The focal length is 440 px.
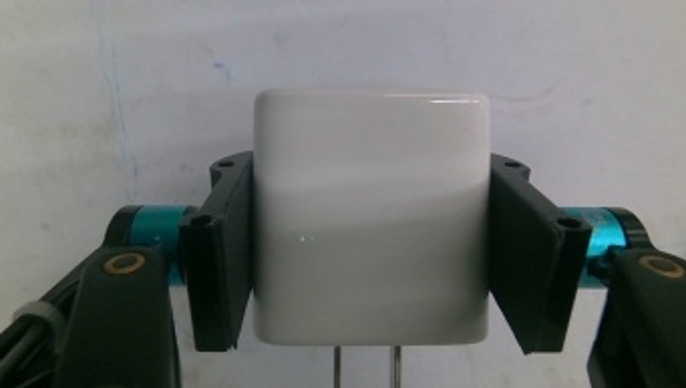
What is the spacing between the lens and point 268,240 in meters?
0.089

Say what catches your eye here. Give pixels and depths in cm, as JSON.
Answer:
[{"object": "white plug adapter", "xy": [369, 216], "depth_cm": 8.8}]

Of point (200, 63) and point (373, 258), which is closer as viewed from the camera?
point (373, 258)

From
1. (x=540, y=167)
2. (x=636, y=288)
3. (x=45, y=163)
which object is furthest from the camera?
(x=540, y=167)

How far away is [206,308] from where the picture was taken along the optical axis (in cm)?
7.6

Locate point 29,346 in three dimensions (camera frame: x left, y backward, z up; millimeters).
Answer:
(46, -62, -22)

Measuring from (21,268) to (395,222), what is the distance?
0.119 meters

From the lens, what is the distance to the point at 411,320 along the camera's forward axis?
91 millimetres

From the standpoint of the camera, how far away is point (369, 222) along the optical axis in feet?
0.290

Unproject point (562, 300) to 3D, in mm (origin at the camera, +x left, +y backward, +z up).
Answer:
(-37, -75, -18)

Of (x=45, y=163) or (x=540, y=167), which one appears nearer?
(x=45, y=163)

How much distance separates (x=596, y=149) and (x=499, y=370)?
3.34 inches

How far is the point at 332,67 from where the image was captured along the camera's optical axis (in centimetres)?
14.9

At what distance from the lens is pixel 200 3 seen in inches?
5.70

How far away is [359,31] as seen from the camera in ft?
0.497

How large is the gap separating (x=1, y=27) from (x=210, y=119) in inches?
2.92

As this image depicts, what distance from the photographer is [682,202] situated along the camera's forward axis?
0.529ft

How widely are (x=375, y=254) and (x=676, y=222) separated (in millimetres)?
134
